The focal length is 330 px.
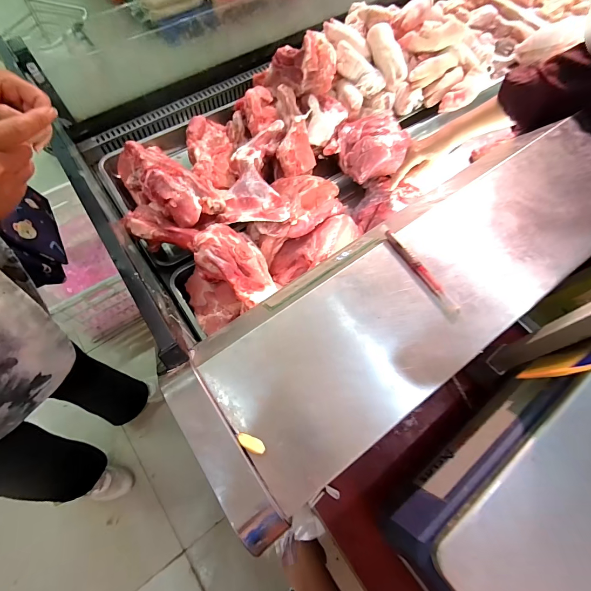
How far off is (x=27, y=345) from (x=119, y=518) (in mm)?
981

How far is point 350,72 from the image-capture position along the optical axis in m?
0.91

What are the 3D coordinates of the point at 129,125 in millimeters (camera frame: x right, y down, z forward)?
(-468, -478, 909)

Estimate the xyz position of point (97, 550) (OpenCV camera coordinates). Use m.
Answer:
(-0.654, 0.843, 1.079)

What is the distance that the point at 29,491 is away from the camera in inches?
32.52

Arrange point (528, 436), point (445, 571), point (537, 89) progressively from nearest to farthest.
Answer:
1. point (445, 571)
2. point (528, 436)
3. point (537, 89)

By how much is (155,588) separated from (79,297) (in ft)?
3.21

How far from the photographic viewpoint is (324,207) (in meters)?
0.72

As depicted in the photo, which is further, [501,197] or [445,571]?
[501,197]

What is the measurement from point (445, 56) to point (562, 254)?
0.80 m

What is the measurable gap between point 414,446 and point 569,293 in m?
0.33

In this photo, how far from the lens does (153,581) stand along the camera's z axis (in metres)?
1.06

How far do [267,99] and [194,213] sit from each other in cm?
42.2

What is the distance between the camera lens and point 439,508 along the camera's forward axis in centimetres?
34.0

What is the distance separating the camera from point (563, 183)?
480 mm

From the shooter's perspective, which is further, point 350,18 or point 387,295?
point 350,18

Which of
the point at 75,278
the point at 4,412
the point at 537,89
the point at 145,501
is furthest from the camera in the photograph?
the point at 75,278

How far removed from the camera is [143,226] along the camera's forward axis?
0.64 meters

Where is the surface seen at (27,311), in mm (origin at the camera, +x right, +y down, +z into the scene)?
(-369, 21, 445)

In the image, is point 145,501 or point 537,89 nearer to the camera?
point 537,89

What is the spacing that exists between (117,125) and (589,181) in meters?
1.06

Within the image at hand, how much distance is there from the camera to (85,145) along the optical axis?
868 mm

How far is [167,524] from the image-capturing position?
111.6 centimetres
